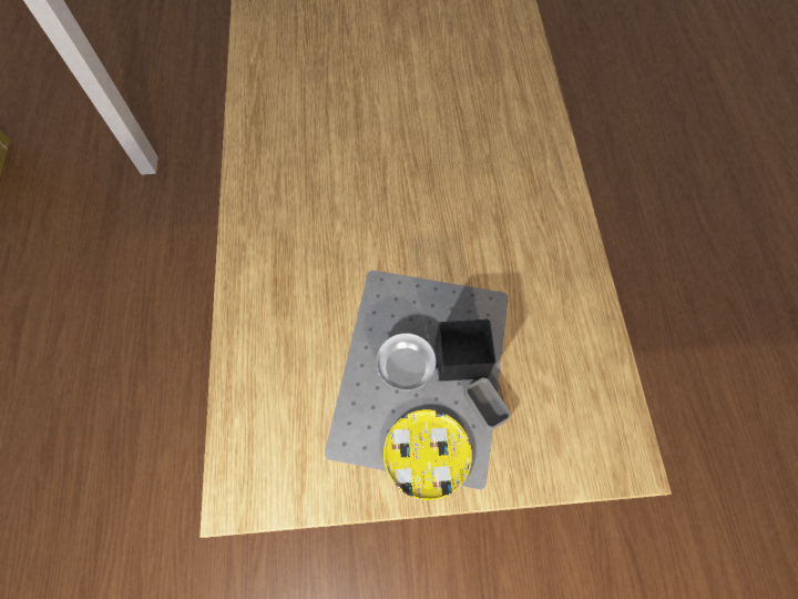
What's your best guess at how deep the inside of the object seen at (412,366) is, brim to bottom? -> 32 mm
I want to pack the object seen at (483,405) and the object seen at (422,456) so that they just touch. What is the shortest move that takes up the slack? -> 37 mm
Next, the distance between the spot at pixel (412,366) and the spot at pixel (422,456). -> 166 mm
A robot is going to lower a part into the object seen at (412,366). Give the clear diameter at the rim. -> 108 mm
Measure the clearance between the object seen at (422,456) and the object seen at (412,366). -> 37 mm
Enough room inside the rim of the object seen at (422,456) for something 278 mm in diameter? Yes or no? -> no
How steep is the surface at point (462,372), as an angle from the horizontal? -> 90°
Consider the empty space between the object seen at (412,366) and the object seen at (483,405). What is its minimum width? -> 65 mm
